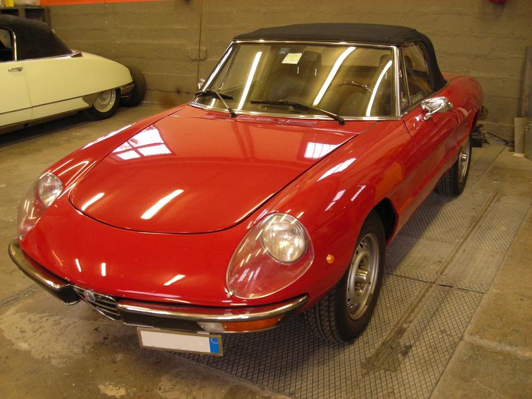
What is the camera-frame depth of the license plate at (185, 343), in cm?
224.0
